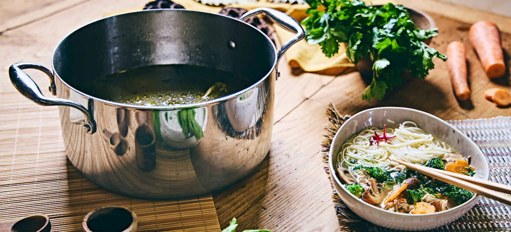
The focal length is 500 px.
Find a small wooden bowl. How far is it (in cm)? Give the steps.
Position in the image: (418, 22)
Endpoints: (359, 71), (428, 15)
Size in the image = sqrt((428 - 359)**2 + (71 - 15)**2) = 89 px
True size ~ 13.8 cm
Depth = focal length * true size / size in the image = 500 * 13.8 / 89 = 77.5 cm
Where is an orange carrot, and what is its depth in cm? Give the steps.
Position in the image: (458, 69)
Endpoints: (454, 41), (462, 100)
Size in the image = sqrt((462 - 454)**2 + (100 - 41)**2) = 60 px
True size ~ 9.0 cm
Depth = focal length * true size / size in the image = 500 * 9.0 / 60 = 75.0 cm
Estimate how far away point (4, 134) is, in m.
0.64
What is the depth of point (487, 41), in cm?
79.7
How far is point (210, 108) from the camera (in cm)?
49.2
